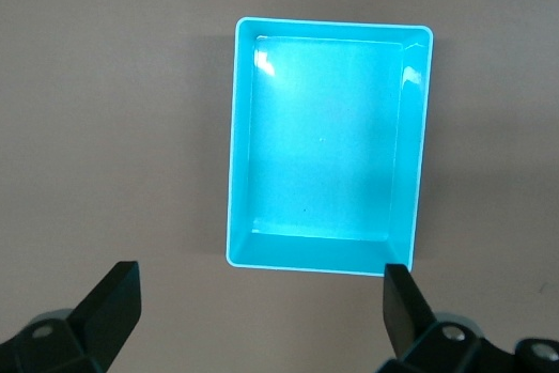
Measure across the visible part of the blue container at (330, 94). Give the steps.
Real size ≈ 24.9 cm
Edges: (231, 142), (421, 151)
Size in pixels = √((421 - 231)² + (151 - 142)²) = 190 px
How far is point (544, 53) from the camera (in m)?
0.599
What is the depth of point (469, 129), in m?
0.614
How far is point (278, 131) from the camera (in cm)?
62.4
